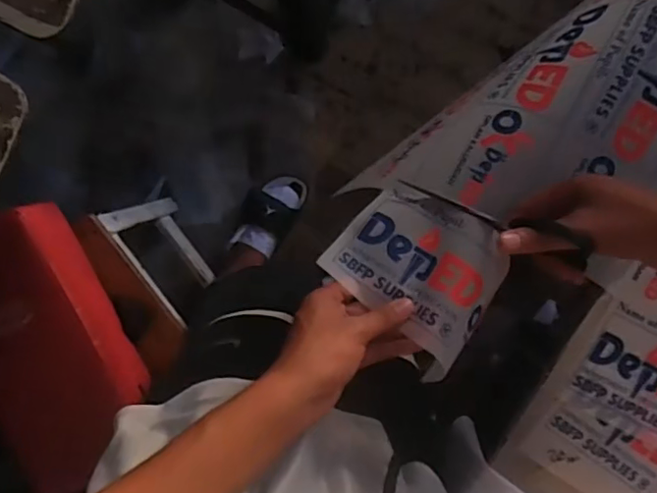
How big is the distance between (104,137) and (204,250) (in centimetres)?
35.6

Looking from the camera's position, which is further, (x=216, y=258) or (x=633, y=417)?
(x=216, y=258)

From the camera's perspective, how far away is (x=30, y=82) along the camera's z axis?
1.241 metres

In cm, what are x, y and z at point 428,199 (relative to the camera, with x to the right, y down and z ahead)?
(9.0, -4.2, 51.8)

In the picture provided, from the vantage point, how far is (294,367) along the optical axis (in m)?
0.413

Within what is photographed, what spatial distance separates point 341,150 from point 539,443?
2.866 ft

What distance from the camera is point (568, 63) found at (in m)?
0.511

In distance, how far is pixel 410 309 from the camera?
1.596 feet

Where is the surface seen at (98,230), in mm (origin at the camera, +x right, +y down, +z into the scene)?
(-348, -25, 861)

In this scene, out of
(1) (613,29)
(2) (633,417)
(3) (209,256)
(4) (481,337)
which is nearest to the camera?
(1) (613,29)

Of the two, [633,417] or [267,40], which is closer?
[633,417]

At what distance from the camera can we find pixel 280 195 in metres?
1.289

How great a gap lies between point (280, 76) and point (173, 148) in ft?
1.053

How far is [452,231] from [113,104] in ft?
3.526

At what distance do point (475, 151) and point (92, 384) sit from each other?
0.606 metres

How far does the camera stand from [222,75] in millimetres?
1264

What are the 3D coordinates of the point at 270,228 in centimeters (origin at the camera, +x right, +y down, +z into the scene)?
(-12.9, -4.0, 126.7)

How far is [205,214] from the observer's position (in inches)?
53.97

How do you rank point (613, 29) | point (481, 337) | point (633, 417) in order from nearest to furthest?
point (613, 29)
point (633, 417)
point (481, 337)

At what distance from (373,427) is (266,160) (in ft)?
2.747

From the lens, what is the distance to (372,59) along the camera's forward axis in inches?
50.84

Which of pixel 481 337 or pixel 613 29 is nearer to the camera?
pixel 613 29

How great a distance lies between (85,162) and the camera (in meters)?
1.338
